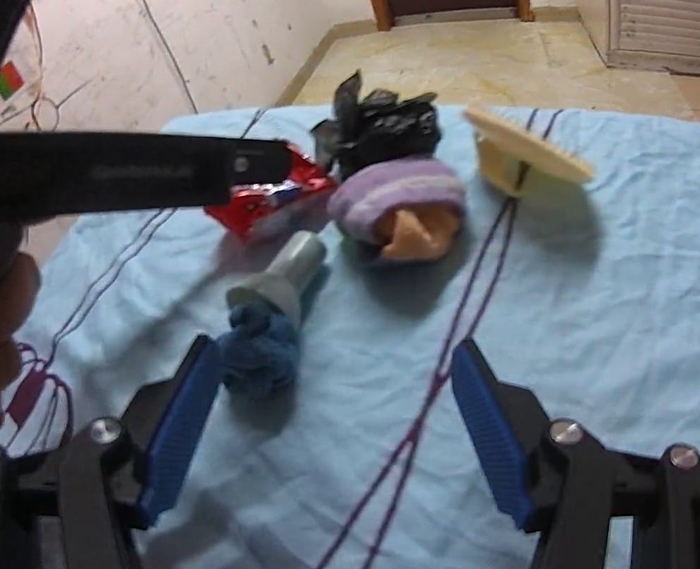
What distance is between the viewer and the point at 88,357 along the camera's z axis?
0.21m

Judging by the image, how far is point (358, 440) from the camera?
152 millimetres

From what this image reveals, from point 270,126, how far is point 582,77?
5.739 ft

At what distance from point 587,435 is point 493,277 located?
0.11 meters

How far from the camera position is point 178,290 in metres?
0.22

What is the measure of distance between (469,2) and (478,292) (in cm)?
247.1

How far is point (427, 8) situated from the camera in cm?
209.1

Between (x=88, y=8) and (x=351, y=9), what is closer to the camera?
(x=88, y=8)

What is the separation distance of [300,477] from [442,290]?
0.10 m

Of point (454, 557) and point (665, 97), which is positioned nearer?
point (454, 557)

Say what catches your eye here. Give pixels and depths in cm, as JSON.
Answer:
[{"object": "blue rag", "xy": [256, 350], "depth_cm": 15.5}]

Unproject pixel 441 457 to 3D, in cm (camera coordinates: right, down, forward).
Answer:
(3.2, 6.0, 14.0)

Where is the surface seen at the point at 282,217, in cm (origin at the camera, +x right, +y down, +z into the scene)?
(-3.4, -3.3, 21.4)

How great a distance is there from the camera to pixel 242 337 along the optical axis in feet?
0.52

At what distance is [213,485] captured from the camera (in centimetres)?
15.0

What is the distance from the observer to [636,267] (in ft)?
0.53

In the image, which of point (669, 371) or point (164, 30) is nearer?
point (669, 371)

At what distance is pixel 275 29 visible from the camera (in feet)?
5.70
